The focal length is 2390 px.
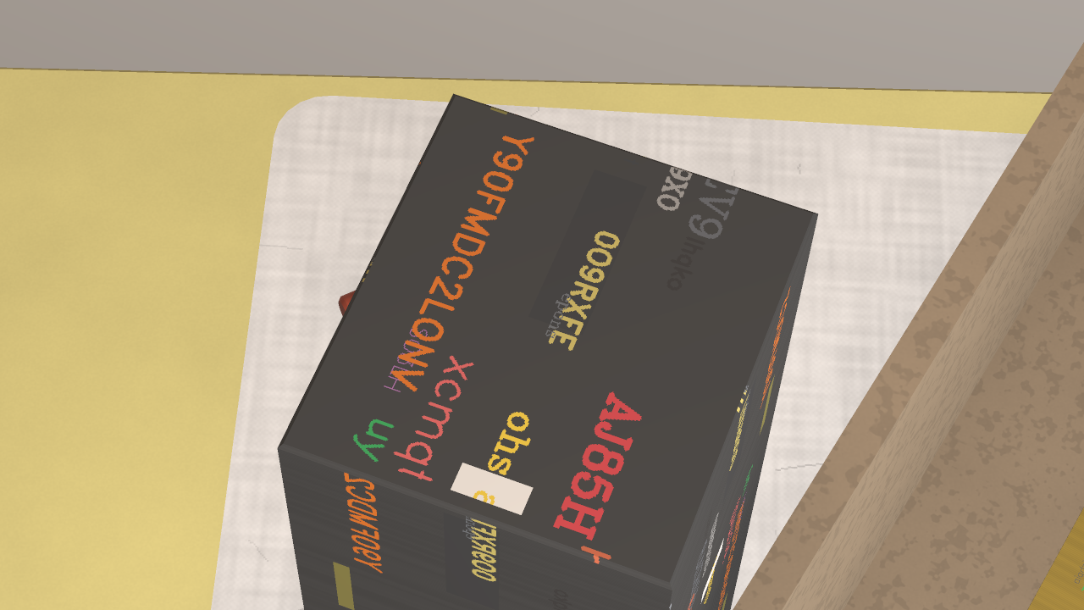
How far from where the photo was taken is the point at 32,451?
2.061 feet

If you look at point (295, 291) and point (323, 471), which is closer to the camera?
point (323, 471)

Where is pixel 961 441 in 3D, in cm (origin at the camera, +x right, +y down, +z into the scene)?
(11.1, 3.6, 63.2)

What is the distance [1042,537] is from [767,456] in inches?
2.91

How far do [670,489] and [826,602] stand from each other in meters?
0.17

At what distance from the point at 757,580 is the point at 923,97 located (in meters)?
0.25

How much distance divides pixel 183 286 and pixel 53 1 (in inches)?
16.33

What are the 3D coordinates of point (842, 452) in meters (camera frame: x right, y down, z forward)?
(0.063, 0.031, 0.498)

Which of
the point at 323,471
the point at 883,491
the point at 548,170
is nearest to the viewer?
the point at 323,471

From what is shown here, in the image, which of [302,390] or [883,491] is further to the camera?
[302,390]

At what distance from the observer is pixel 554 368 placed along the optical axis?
0.41 meters

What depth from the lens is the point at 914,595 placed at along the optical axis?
0.61 meters

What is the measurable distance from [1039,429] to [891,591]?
0.06 m

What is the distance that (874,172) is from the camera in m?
0.68

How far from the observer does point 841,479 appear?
1.623 ft

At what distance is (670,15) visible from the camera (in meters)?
1.04

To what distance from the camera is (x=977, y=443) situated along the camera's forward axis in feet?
2.07

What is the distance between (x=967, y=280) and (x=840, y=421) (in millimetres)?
124

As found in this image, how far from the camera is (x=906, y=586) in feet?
2.00

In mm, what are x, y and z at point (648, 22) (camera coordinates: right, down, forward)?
(46, -123, 1040)

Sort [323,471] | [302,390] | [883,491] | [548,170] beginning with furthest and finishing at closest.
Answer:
[302,390]
[883,491]
[548,170]
[323,471]

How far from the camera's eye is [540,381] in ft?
1.33
